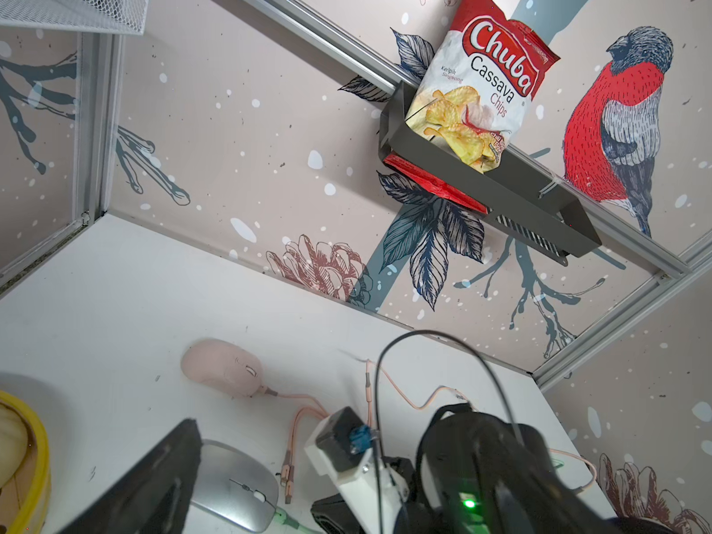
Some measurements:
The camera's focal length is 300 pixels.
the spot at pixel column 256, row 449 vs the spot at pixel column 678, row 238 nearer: spot at pixel column 256, row 449
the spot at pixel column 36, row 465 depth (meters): 0.218
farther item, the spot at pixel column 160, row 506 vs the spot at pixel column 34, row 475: spot at pixel column 34, row 475
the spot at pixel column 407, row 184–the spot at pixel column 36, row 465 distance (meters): 0.604
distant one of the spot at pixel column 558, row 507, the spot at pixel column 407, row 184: spot at pixel column 407, row 184
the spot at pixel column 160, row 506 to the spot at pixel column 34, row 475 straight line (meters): 0.258
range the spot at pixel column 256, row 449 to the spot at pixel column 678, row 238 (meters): 0.963
